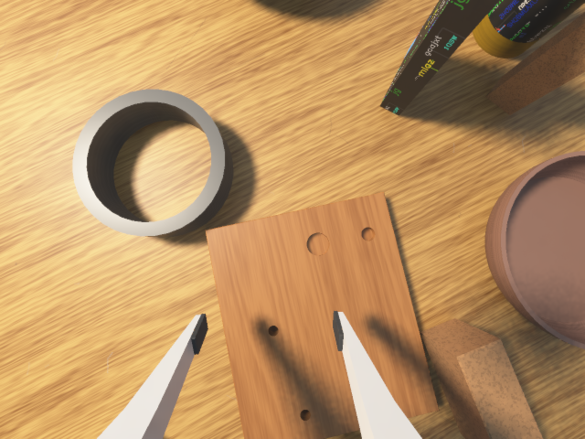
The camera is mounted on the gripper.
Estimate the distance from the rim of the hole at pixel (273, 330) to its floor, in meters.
~0.008 m
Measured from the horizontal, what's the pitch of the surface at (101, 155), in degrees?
~90 deg
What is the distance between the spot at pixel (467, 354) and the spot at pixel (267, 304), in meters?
~0.113 m
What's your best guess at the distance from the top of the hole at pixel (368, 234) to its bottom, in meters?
~0.005 m
